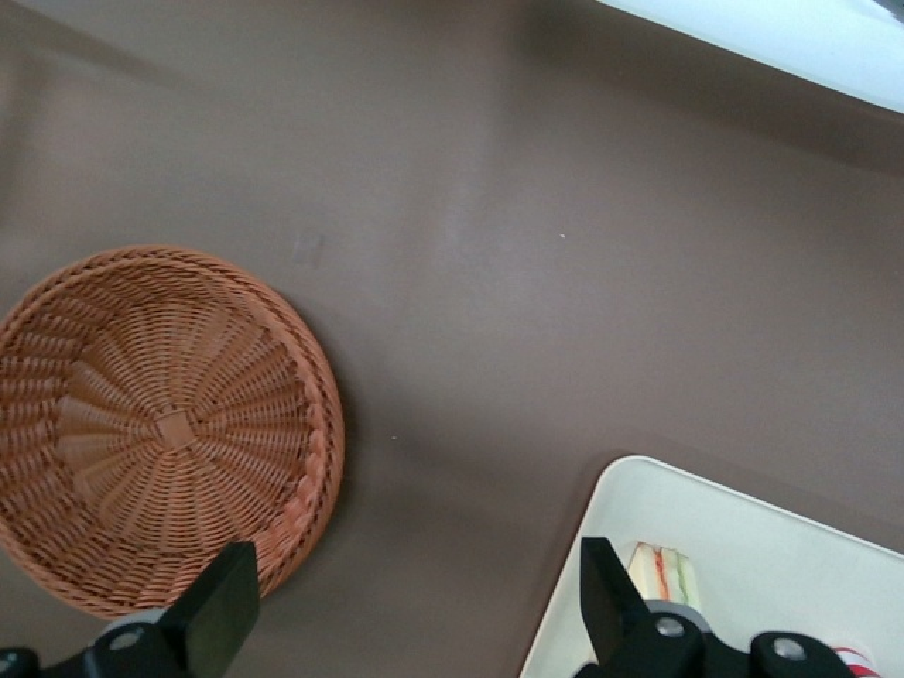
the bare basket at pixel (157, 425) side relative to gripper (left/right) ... Left
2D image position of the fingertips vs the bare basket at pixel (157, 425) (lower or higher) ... Lower
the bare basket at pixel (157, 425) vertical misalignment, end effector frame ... Down: 6.2 centimeters
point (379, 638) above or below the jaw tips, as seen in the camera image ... Below
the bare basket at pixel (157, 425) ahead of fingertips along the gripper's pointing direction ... 29.0 centimeters
